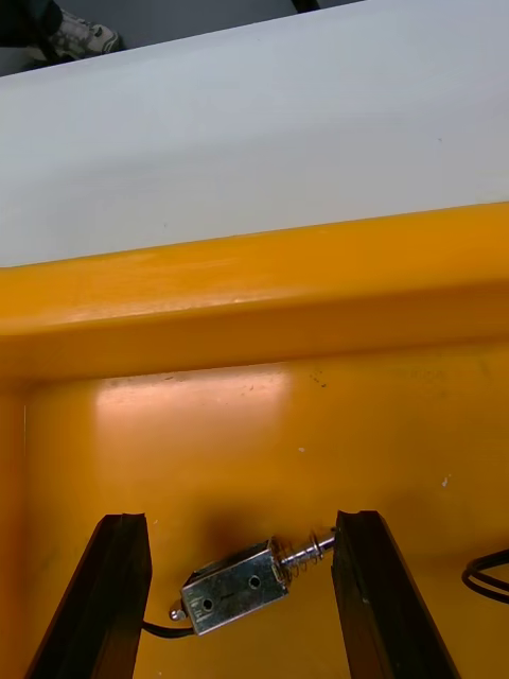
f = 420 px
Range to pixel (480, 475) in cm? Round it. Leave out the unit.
13
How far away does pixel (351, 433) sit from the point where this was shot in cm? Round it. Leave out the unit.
14
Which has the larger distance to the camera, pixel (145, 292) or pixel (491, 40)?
pixel (491, 40)
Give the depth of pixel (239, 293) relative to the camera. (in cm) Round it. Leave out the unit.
8
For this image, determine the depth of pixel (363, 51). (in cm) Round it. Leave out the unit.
16
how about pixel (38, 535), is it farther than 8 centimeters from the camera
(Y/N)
Y
